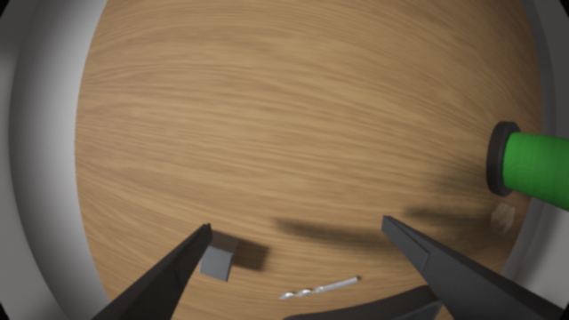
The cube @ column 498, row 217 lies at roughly 13.2 cm from the camera.
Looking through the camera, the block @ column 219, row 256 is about 11.6 cm away.
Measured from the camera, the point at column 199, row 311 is 15.4 cm away.
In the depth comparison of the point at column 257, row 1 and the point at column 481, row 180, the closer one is the point at column 257, row 1.
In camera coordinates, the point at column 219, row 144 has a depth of 12.8 cm.
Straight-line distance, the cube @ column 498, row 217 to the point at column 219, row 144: 31.8 cm.
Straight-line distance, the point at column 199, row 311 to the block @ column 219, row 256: 11.4 cm.
